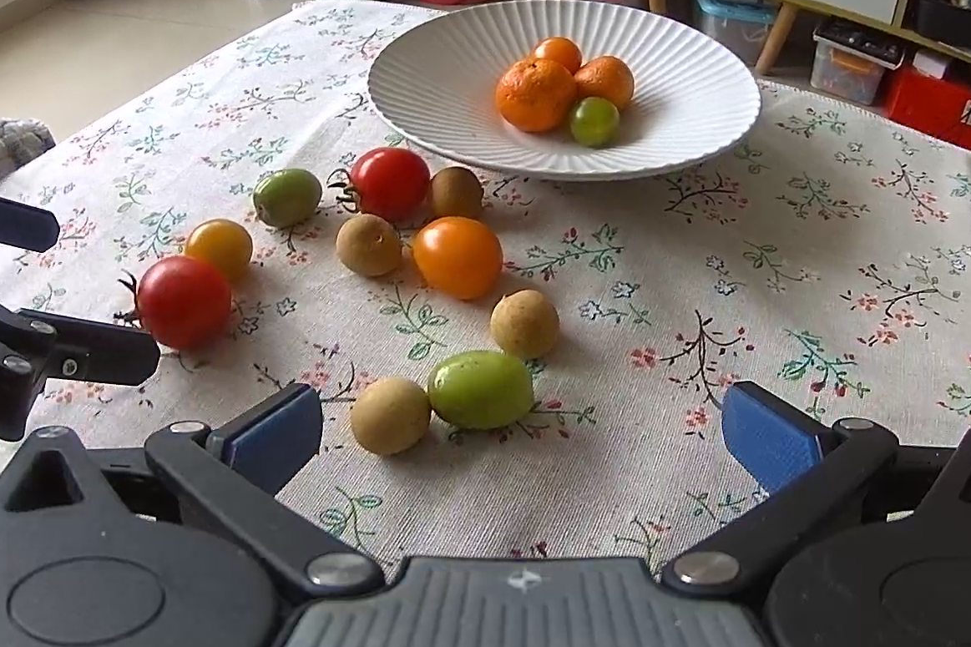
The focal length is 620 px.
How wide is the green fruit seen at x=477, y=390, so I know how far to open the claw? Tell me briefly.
In reality, the green fruit seen at x=477, y=390 is 1.3 in wide.
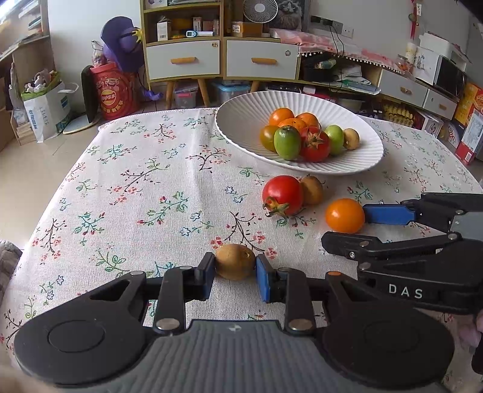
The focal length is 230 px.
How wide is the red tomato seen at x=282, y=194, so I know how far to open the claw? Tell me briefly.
In reality, the red tomato seen at x=282, y=194 is 1.4 in wide.
